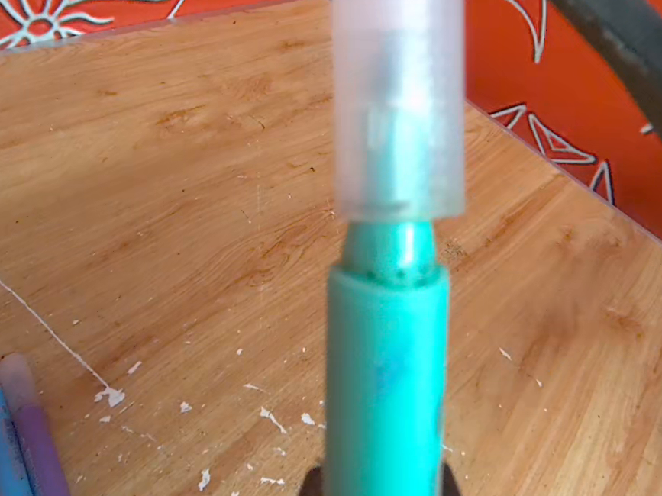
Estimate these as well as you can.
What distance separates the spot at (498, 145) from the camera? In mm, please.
635
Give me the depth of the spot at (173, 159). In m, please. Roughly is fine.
0.49
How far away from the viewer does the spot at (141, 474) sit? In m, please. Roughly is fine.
0.32
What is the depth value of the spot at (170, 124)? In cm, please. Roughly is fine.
52
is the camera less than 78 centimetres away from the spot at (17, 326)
yep
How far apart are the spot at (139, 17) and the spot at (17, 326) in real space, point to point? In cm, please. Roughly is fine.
42
